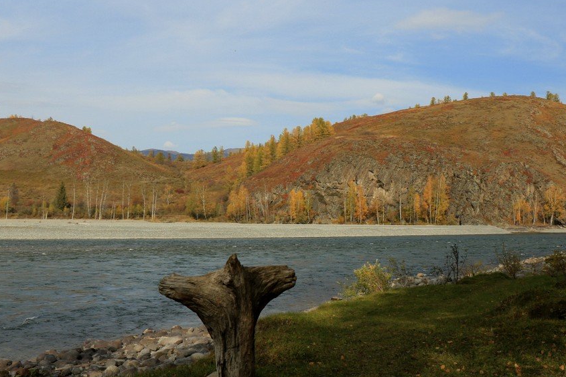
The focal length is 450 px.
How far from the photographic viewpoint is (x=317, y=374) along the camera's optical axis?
8.81 metres

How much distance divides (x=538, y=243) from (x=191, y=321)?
203ft

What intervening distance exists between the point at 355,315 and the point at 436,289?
5.27m

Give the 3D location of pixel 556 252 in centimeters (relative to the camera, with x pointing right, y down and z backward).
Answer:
(1083, 252, -1710)

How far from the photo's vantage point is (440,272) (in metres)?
23.2

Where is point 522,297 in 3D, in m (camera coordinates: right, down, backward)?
(6.79, 3.10, -12.31)

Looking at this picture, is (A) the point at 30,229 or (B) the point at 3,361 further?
(A) the point at 30,229

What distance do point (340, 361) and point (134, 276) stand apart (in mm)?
25245

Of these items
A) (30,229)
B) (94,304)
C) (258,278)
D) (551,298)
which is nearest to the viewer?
(258,278)

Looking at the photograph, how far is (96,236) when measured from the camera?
72.3 m

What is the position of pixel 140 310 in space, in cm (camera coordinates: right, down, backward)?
(-676, 584, -2194)

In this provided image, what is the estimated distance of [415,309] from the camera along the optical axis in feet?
47.5

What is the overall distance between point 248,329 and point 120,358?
8346mm

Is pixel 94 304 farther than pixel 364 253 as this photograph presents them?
No

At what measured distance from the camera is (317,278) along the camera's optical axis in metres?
30.2

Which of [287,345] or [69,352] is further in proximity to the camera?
[69,352]

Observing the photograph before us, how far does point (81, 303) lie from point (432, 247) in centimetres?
4515

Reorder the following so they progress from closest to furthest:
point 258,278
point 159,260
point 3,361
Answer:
point 258,278
point 3,361
point 159,260

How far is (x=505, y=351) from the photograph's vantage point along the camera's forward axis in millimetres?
9134

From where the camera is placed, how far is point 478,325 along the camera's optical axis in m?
11.1

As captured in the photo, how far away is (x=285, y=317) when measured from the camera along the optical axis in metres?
13.6

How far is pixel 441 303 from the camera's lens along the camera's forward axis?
15093mm

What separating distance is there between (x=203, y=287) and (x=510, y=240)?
7496 centimetres
